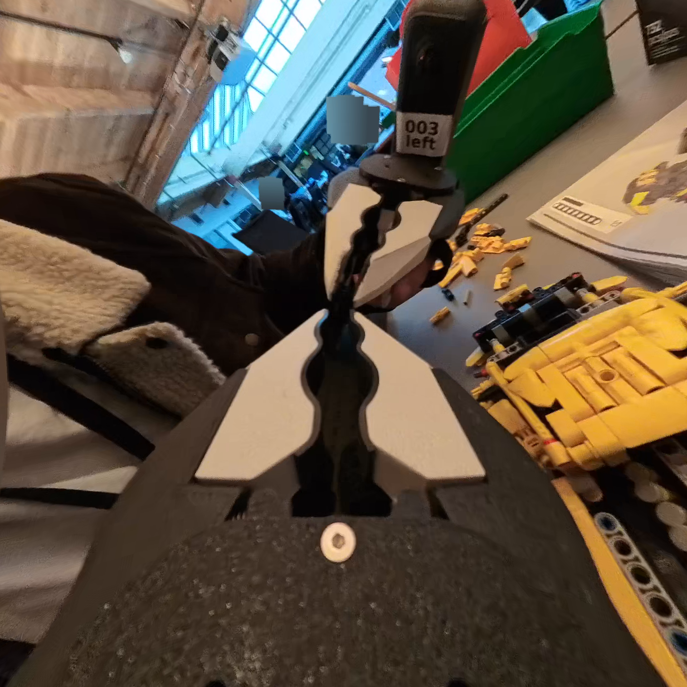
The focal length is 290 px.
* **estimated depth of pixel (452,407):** 8.1 cm
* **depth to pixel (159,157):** 451.2 cm
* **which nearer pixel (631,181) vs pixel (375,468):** Pixel (375,468)
